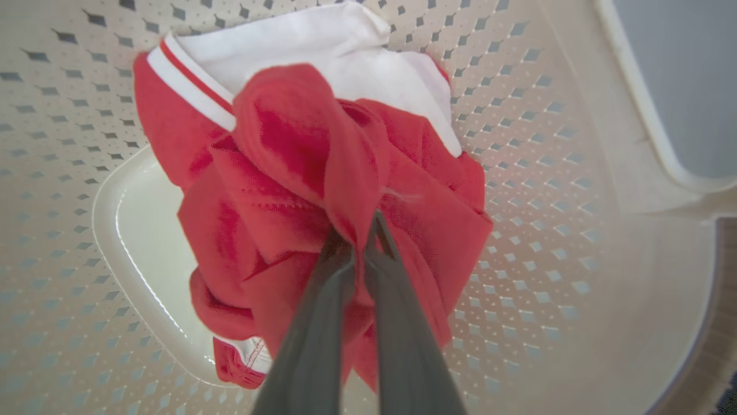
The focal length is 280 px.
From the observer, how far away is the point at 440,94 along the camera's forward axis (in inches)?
7.65

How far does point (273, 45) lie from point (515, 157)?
0.516 feet

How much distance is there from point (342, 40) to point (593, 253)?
0.181 m

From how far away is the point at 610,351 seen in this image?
0.114 m

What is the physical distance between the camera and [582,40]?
0.112 meters

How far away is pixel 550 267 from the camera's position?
0.162m

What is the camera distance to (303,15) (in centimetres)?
15.5

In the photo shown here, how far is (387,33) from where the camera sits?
0.182 m

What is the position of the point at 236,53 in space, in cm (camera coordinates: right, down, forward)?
(-6.8, -7.7, 14.7)

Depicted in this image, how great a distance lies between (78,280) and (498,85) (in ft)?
0.876

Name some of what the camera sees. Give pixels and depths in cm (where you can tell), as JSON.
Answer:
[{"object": "clothes", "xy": [276, 173]}, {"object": "basket", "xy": [547, 231], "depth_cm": 16.9}]

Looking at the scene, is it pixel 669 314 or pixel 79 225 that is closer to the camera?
pixel 669 314

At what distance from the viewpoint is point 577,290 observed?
14.4 centimetres

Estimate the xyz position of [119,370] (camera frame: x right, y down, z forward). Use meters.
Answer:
(-0.141, 0.097, 0.156)

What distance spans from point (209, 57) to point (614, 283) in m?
0.226

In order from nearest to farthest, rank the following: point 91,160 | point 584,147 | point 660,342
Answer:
point 660,342
point 584,147
point 91,160

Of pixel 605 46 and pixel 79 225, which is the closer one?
pixel 605 46

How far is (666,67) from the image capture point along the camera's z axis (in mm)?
243
